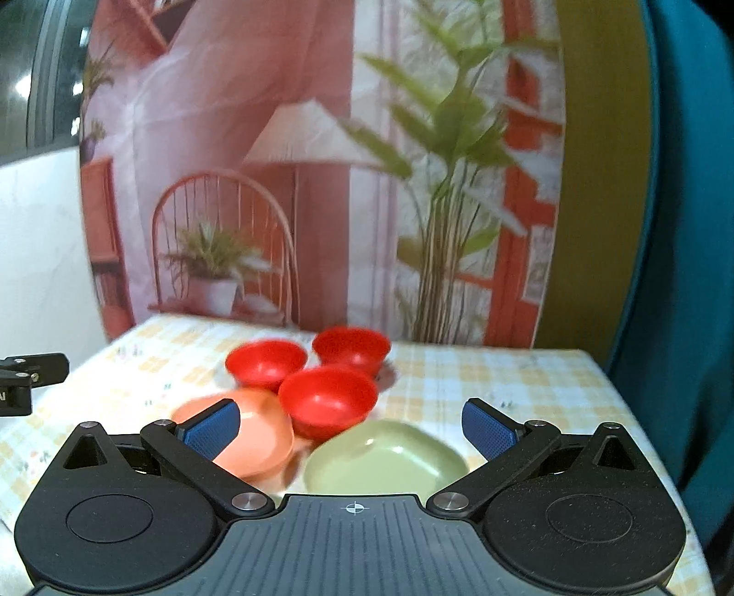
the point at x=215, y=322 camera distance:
0.703 meters
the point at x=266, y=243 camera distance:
0.707 meters
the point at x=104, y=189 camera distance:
0.739 meters
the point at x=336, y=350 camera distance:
0.559 meters
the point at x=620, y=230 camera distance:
0.546 meters
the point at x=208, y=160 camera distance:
0.653 meters
